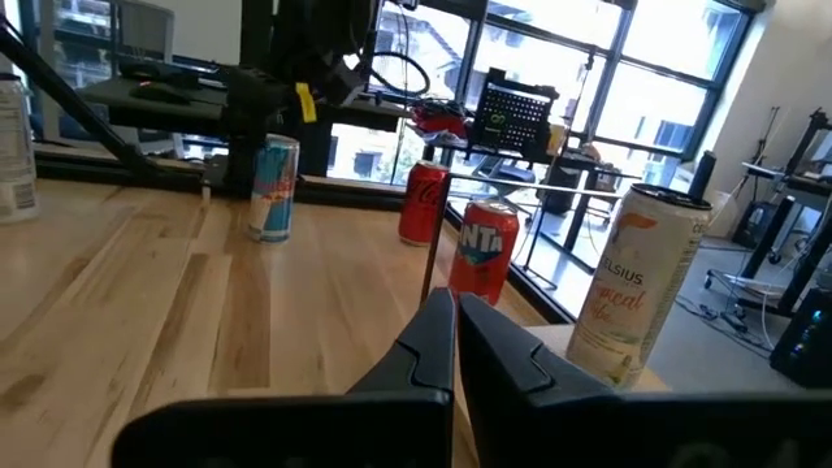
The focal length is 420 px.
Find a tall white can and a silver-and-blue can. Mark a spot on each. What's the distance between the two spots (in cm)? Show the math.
Tall white can: at (18, 196), depth ≈ 45.8 cm
Silver-and-blue can: at (276, 160), depth ≈ 53.1 cm
Offset across the image ≈ 26.3 cm
Depth offset = 53.1 - 45.8 = 7.3 cm
Distance = sqrt(offset across the image^2 + depth offset^2) = sqrt(26.3^2 + 7.3^2) = 27.3 cm
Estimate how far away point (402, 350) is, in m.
0.072
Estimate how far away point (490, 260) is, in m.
0.480
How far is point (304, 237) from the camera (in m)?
0.600
